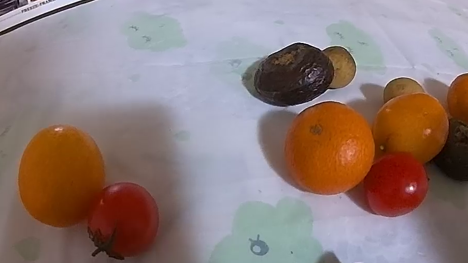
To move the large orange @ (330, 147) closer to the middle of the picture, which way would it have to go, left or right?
Left
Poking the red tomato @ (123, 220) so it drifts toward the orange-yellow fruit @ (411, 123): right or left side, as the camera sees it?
Left
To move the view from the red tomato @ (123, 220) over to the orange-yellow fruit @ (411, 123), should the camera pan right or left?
Right
